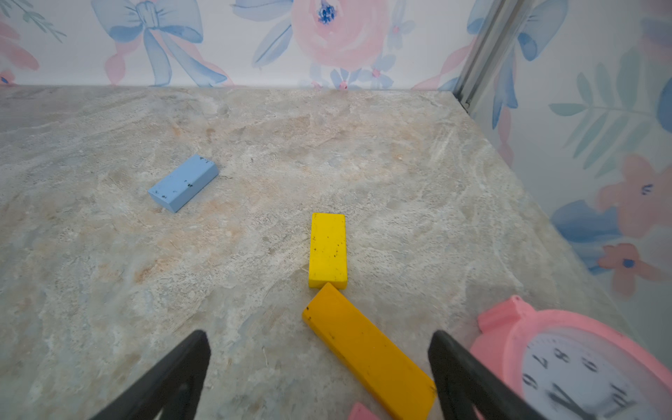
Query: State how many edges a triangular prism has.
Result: A triangular prism has nine edges.
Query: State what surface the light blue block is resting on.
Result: The light blue block is resting on a grey-beige, stone-patterned surface.
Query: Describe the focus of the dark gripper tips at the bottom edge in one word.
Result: Blurry
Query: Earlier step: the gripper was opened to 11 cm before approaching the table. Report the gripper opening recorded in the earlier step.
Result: 11 cm
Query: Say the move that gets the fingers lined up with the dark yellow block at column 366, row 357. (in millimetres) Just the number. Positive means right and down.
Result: +29, +62
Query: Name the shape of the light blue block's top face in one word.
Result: Rectangle
